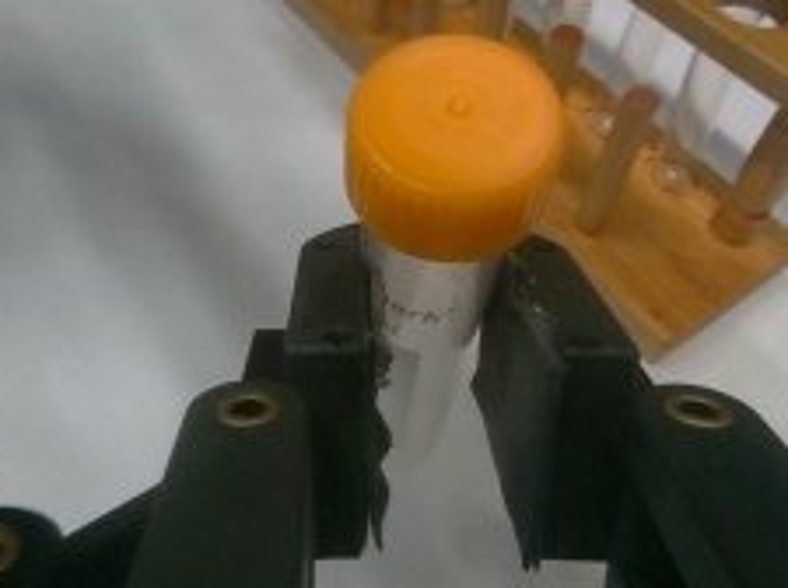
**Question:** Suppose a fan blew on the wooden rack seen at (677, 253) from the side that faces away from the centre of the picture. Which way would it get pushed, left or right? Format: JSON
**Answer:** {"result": "left"}

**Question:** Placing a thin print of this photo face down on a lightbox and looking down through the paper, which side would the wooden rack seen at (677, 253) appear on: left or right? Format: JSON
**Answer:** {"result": "left"}

